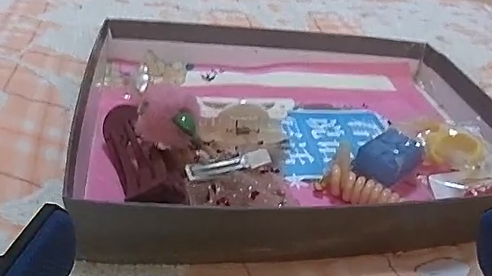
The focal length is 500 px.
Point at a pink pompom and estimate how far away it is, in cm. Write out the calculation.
Location: (164, 102)
Edge pixels: (159, 147), (176, 85)
Span in the image = sqrt((176 - 159)^2 + (147 - 85)^2) = 64 px
Physical span: about 3.5 cm
Distance = focal length * physical span / span in the image = 500 * 3.5 / 64 = 27.3 cm
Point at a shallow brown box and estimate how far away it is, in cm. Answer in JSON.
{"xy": [115, 232], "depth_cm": 20.8}
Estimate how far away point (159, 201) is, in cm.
23.3
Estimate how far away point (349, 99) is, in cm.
41.0
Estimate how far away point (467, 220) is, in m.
0.253
